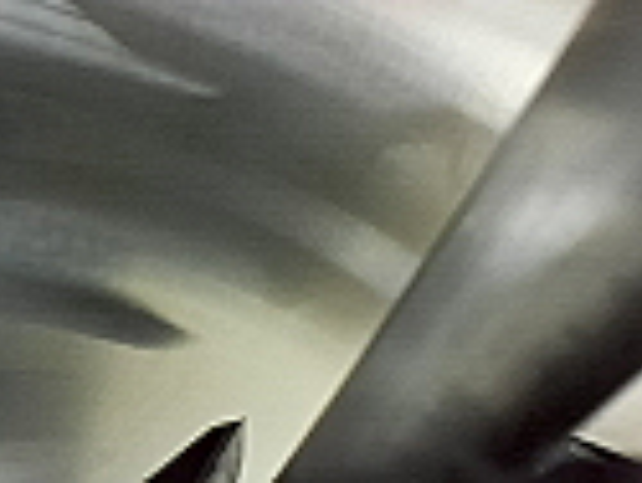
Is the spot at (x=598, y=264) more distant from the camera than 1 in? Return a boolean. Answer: true
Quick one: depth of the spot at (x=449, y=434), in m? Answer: 0.070
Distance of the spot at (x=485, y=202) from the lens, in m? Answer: 0.069
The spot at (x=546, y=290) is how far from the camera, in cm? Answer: 6.3
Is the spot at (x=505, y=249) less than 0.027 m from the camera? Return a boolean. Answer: false
